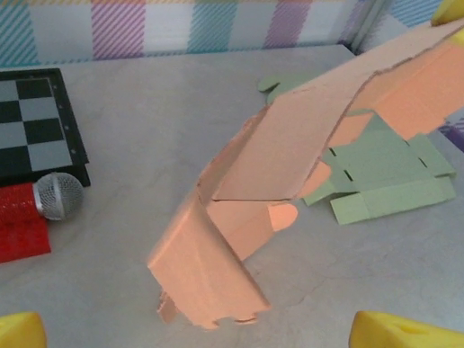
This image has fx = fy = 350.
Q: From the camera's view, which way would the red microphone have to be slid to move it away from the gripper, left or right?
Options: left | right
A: left
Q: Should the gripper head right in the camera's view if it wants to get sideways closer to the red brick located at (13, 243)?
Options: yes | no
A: no
